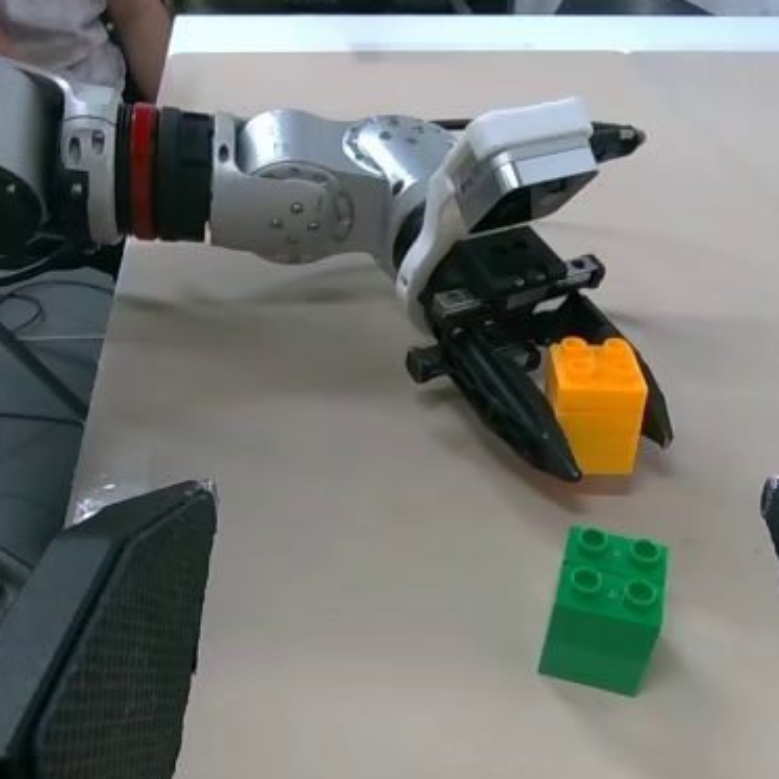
Measuring x from the photo's centre, increasing to the right, is the small studded yellow-orange plastic cube at (598,391)'s horizontal error negative or positive?
Answer:
Positive
Which of the studded green cube at (606,615) or the small studded yellow-orange plastic cube at (598,391) leaves more empty space between itself and the top of the image?
Answer:
The studded green cube
